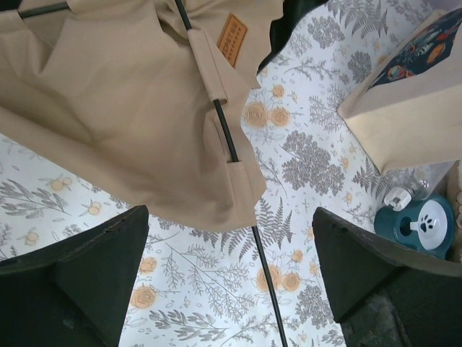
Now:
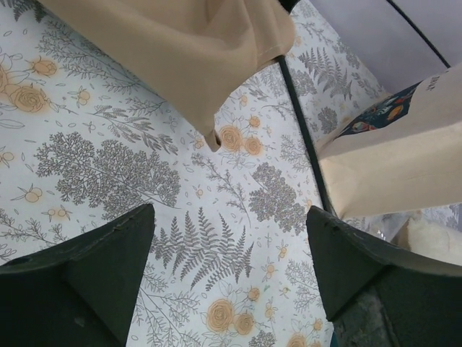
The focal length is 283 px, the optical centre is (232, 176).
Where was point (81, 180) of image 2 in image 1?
hidden
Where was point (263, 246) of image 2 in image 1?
[301, 212]
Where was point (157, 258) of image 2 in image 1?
[205, 240]
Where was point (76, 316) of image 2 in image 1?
on the gripper
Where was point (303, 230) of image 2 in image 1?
[340, 189]
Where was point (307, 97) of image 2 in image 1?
[333, 46]
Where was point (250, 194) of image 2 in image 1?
[283, 165]
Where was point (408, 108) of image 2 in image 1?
[450, 48]
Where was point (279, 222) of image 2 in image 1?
[315, 186]
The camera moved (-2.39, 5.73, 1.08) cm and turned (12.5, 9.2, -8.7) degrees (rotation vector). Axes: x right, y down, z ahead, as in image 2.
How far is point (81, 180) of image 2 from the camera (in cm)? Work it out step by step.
In image 1: hidden, so can't triangulate
Estimated depth: about 29.7 cm
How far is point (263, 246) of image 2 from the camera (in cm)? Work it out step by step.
In image 1: (301, 212)
Lens distortion: small
Without the rotation = (301, 212) rotated by (-12.5, -9.2, 8.7) degrees = (246, 283)
Disparity in y = 283 - 246 = 37 px
Pixels from centre = 283 - 176 = 107 px
Depth = (focal length * move down - pixels from centre * move ahead) / disparity = (283 * 5.73 - 107 * 1.08) / 37 = (1621.59 - 115.56) / 37 = 1506.03 / 37 = 40.7 cm
